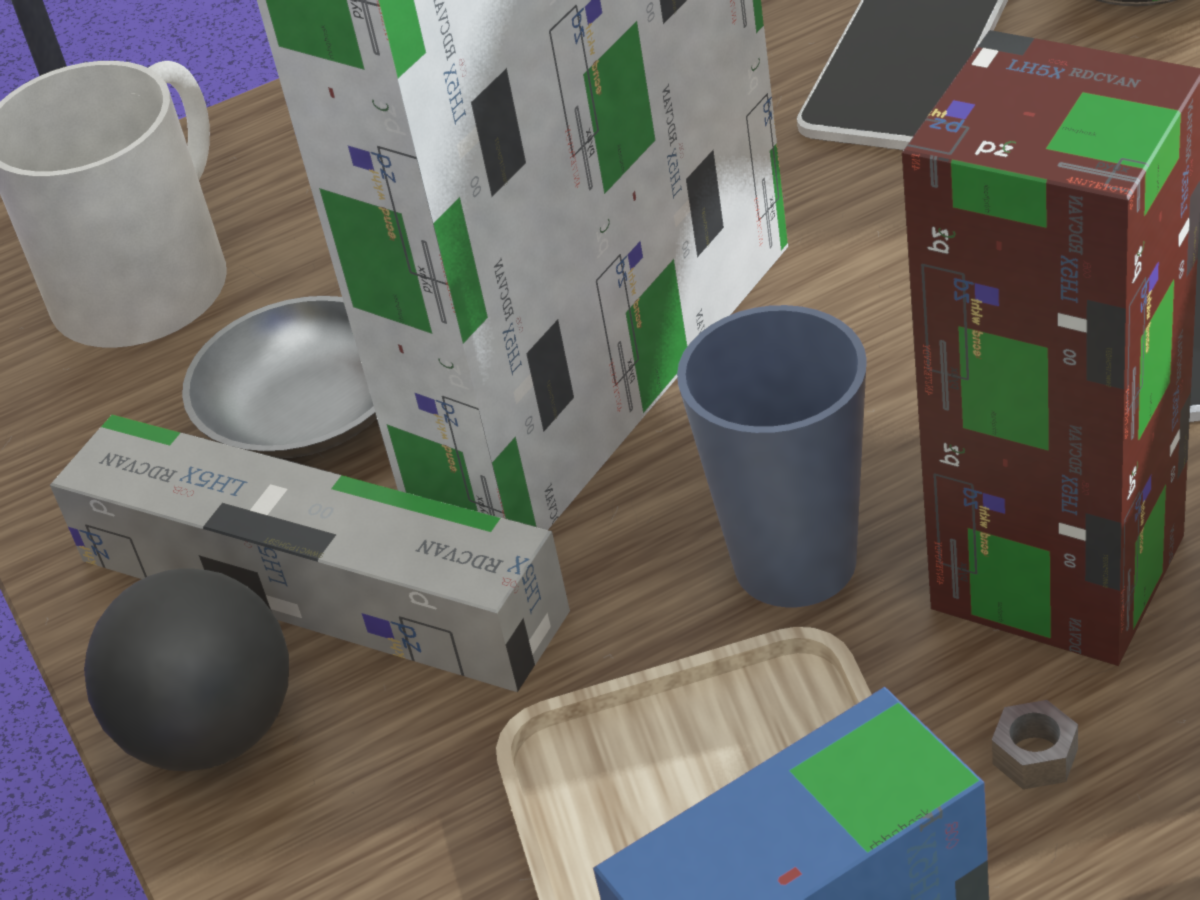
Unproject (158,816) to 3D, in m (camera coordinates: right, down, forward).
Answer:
(-0.159, 0.132, 0.818)

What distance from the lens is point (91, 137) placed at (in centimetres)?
103.2

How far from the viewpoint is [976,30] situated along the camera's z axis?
1.082m

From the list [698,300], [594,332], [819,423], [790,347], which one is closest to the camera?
[819,423]

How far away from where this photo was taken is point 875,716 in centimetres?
59.6

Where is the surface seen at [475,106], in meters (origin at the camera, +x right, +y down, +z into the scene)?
(-0.042, -0.116, 0.766)

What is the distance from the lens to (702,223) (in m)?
0.925

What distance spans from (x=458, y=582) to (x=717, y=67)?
0.235 m

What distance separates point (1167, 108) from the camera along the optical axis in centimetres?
68.8

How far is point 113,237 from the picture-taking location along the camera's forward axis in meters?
0.975

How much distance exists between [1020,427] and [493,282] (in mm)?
193

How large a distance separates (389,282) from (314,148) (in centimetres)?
5.7

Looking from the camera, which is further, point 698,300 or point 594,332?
point 698,300

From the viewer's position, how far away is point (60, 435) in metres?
0.977

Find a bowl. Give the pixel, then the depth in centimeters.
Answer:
(281, 380), 97.6 centimeters

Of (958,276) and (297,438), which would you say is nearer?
(958,276)

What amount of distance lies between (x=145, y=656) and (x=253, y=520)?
0.292ft

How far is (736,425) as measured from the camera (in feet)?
2.545
